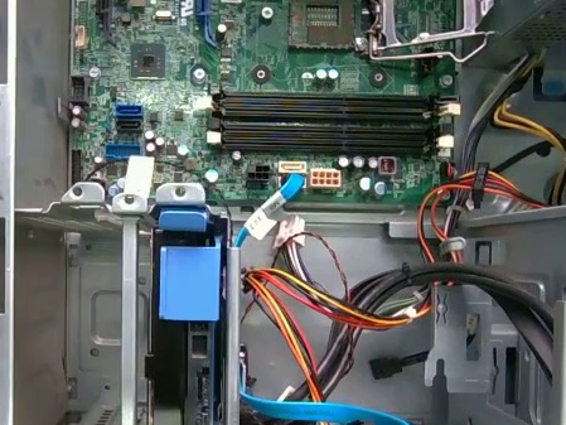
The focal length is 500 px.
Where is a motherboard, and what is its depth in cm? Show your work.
Position in the image: (226, 68)
Edges: (71, 80), (455, 80)
Size in the image = 455 - 71 = 384 px
Actual size ≈ 24.2 cm
Distance from the camera = focal length × actual size / size in the image = 500 × 24.2 / 384 = 31.5 cm
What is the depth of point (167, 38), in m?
0.313
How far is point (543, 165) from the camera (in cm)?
32.8
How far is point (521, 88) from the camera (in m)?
0.298
